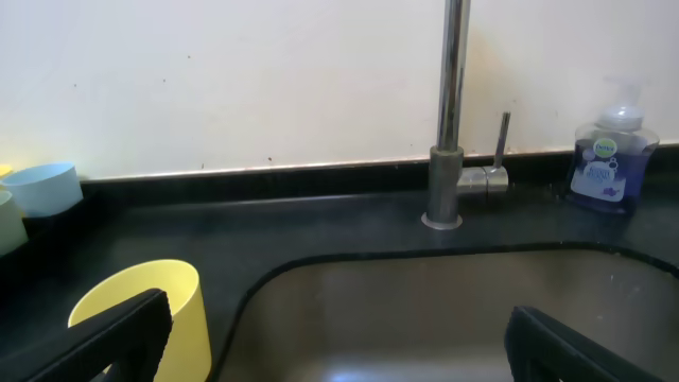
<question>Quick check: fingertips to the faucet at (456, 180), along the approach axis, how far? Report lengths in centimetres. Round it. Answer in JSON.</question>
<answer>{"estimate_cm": 28}</answer>
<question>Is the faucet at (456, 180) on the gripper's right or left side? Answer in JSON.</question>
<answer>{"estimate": "right"}</answer>
